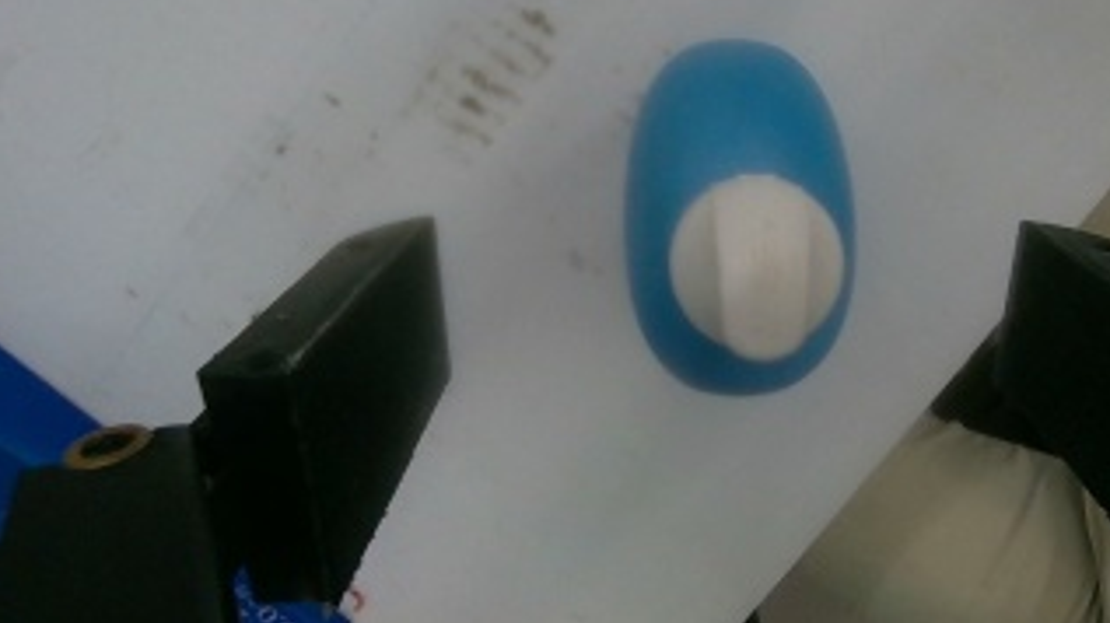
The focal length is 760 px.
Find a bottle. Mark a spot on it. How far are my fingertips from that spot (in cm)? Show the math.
Where the fingertips would meet: at (713, 289), depth ≈ 11.4 cm
Bottle: at (747, 239), depth ≈ 13.5 cm
Forward = object depth − fingertip depth = 13.5 − 11.4 = 2.1 cm
Right of the fingertips ≈ 0.8 cm
Down from the fingertips ≈ -0.7 cm
Total distance = √(forward² + right² + down²) = √(2.1² + 0.8² + (-0.7)²) = 2.4 cm
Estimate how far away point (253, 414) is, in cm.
6.8
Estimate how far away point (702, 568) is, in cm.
34.4
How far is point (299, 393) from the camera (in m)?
0.070
